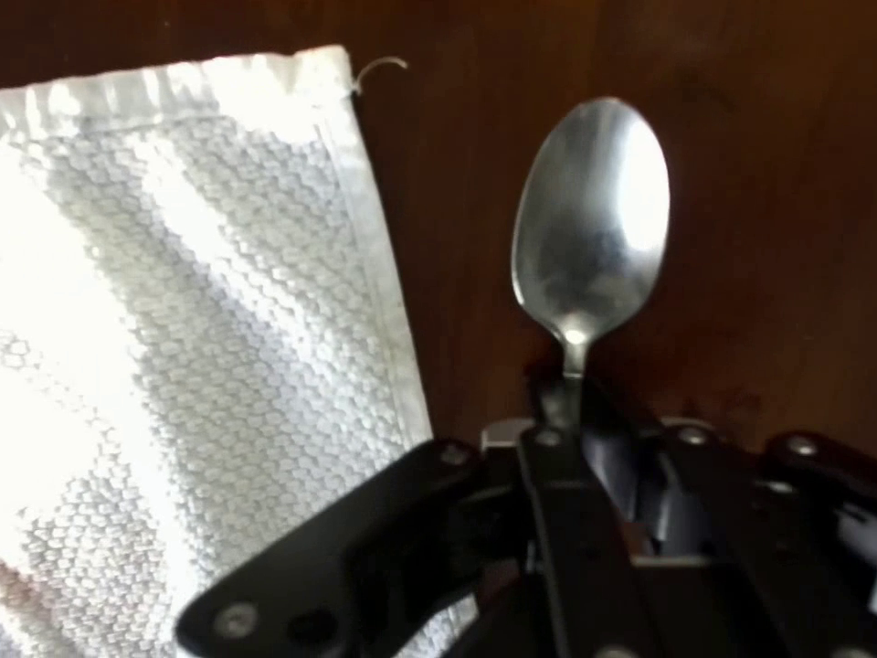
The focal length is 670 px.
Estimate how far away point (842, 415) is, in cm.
16.8
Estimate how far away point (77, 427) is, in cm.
18.5
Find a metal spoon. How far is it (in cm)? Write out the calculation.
Pixel: (592, 211)
Edge pixels: (513, 245), (656, 279)
Span in the image = √((656 - 513)² + (279 - 245)²) = 147 px
Real span ≈ 3.4 cm
Distance from the camera = focal length · real span / span in the image = 670 · 3.4 / 147 = 15.5 cm
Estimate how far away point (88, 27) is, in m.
0.156
